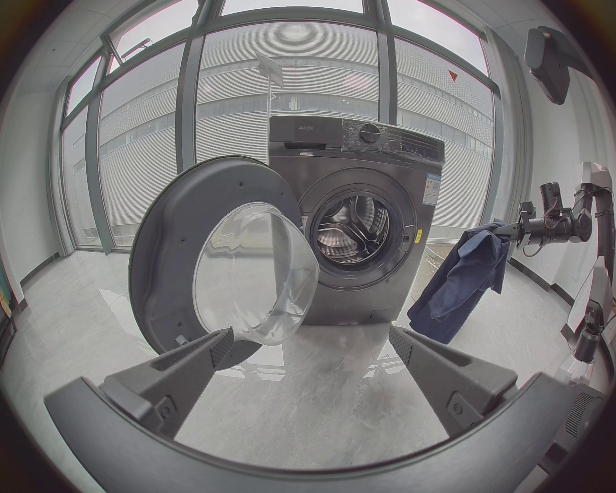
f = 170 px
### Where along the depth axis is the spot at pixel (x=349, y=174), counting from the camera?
The depth is 474 mm.

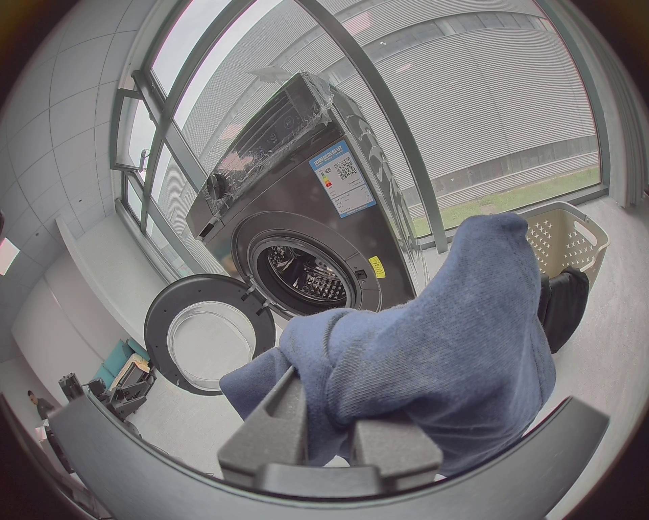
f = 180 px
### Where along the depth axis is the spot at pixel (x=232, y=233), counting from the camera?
The depth is 444 mm.

